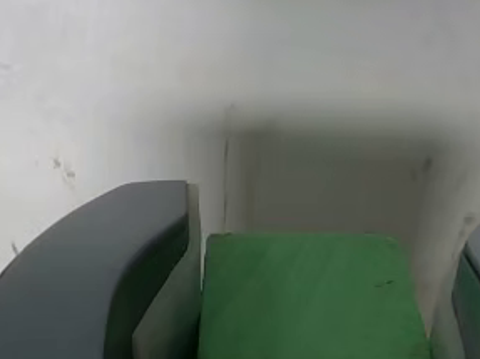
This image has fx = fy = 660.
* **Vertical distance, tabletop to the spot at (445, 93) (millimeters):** 0
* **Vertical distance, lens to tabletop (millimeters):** 173
